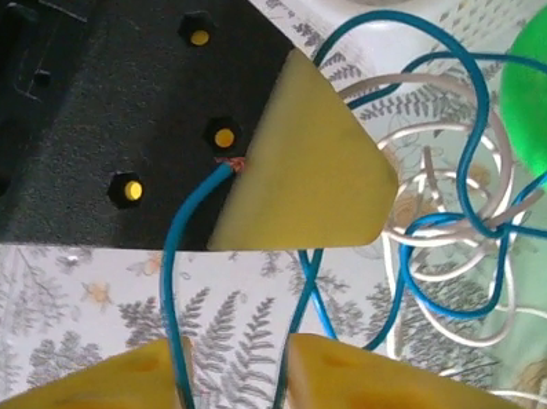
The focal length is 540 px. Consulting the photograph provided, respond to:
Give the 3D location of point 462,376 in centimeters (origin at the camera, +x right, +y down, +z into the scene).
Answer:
(8.5, 7.7, 25.6)

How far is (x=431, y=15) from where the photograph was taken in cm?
23.1

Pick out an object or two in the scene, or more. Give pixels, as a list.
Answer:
- blue cable [164,282]

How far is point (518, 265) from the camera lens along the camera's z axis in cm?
27.3

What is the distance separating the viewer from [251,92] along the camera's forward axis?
0.277 feet

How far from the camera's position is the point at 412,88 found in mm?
335

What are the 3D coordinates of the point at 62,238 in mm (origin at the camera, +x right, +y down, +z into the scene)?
(-33, 5, 83)

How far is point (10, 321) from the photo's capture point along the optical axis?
0.325 meters

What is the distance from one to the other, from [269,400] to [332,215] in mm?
196

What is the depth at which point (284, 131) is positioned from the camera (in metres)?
0.086

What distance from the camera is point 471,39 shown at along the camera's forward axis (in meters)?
0.305

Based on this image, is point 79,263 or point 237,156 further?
point 79,263

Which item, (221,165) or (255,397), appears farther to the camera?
(255,397)

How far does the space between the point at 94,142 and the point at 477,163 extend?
26.2 centimetres

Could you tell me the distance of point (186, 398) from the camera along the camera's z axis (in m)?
0.073

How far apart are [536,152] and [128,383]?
170 mm

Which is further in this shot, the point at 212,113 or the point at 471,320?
the point at 471,320
